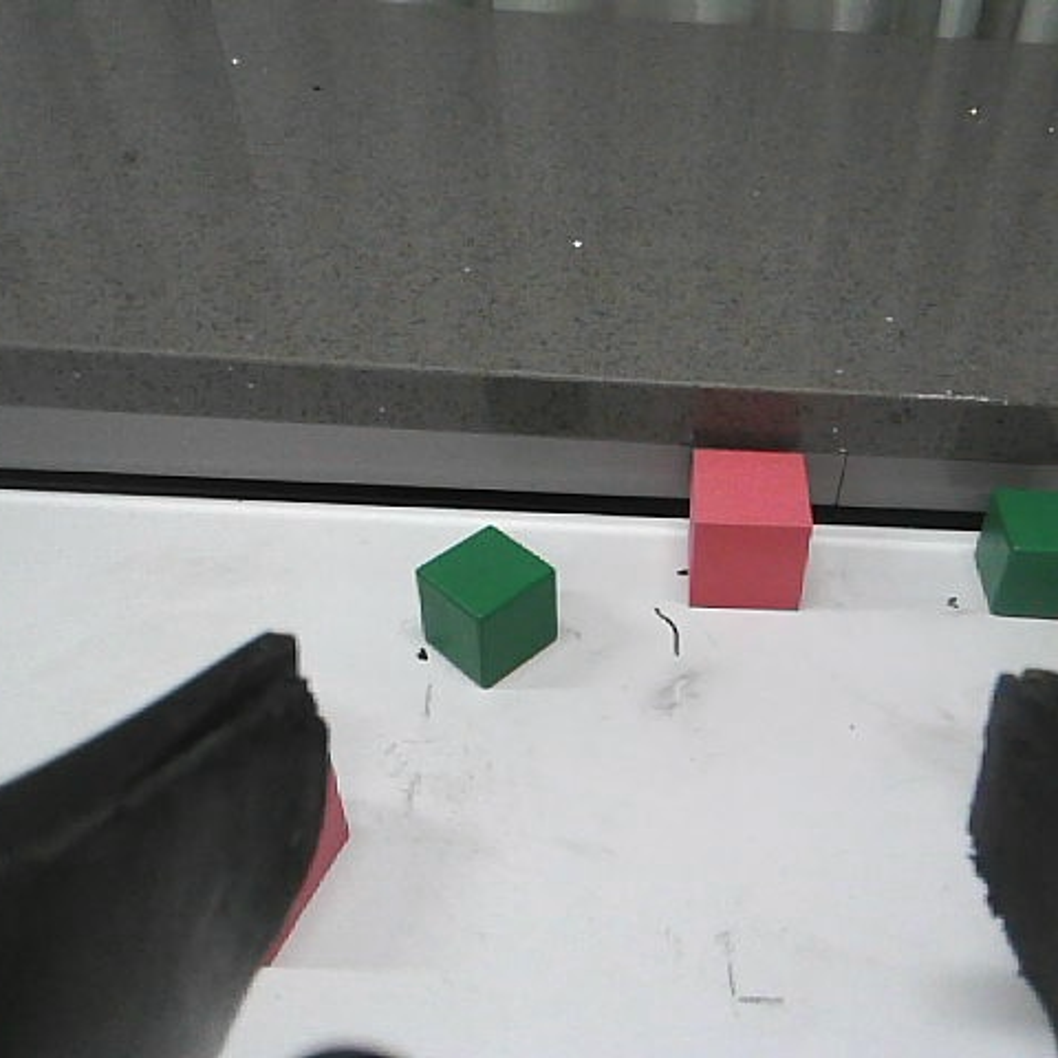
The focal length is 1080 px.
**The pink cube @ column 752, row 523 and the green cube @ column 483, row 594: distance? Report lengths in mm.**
Approximately 134 millimetres.

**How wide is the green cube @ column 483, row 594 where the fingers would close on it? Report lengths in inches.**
Approximately 2.8 inches.

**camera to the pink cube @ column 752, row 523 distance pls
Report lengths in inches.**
Approximately 21.0 inches.

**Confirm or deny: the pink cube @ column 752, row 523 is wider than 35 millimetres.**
Yes.

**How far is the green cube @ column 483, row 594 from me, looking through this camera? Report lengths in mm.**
Approximately 503 millimetres.

